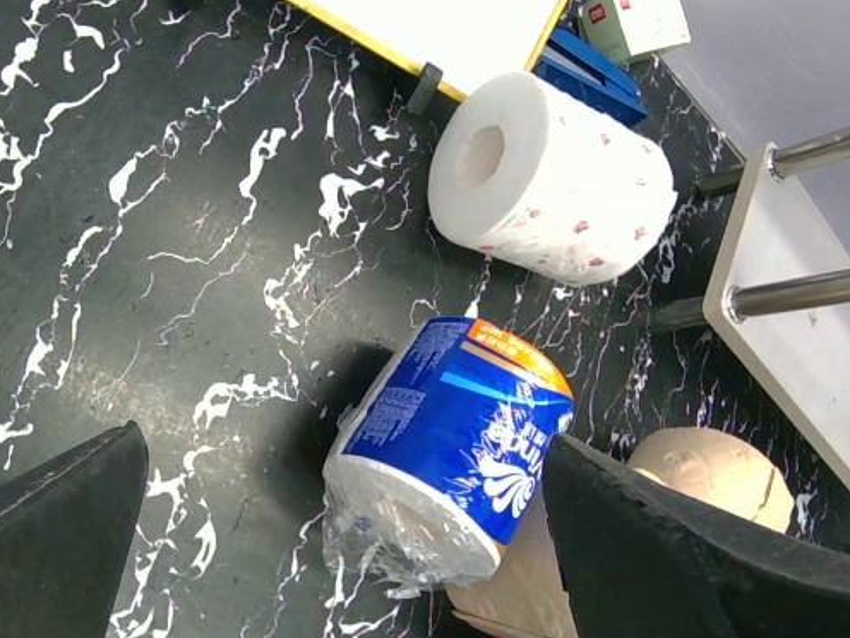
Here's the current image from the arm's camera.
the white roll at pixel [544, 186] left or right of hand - right
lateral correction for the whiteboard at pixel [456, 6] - right by 0.067 metres
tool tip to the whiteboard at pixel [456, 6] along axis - 0.354 metres
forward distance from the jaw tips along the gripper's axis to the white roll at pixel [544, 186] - 0.236 metres
